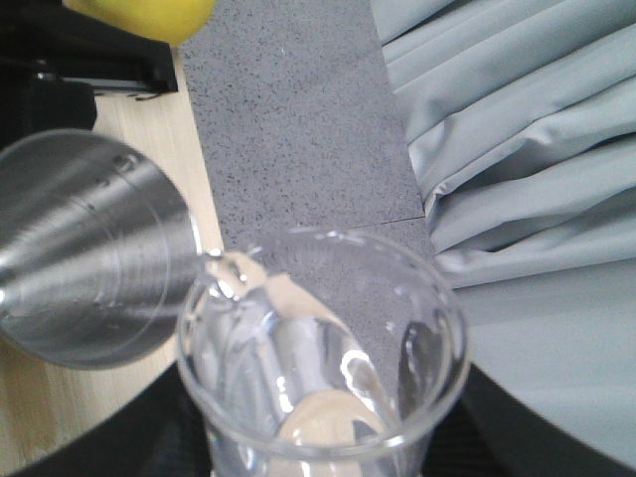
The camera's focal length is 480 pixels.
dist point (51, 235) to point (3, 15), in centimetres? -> 5.6
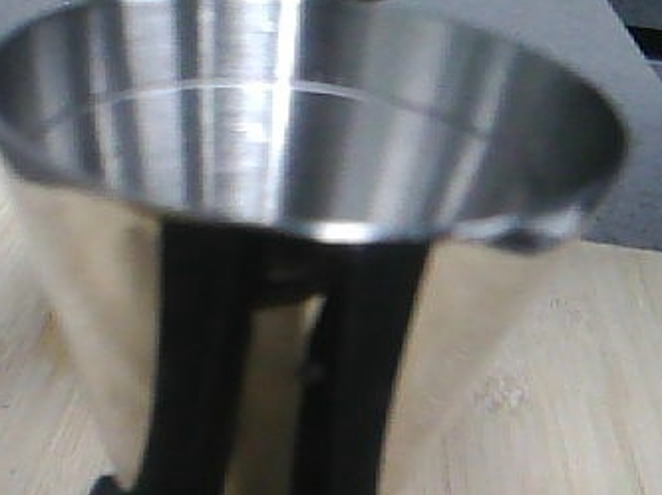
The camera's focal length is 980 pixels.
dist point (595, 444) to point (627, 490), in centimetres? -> 1.4
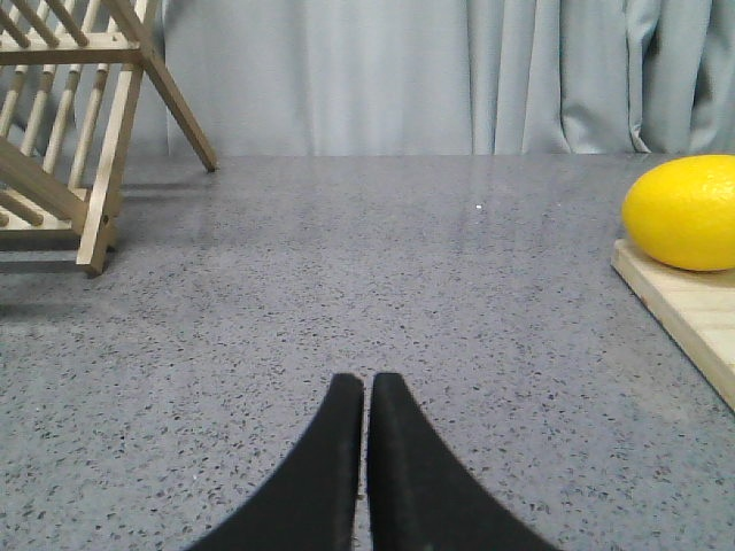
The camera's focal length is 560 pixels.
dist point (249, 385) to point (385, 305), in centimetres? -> 10.1
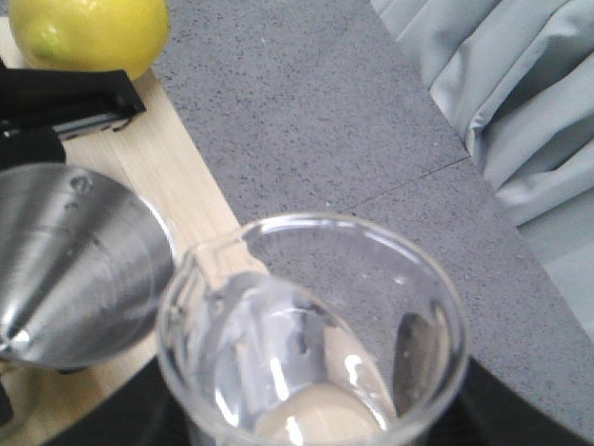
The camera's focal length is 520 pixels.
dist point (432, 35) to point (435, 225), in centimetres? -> 20.8
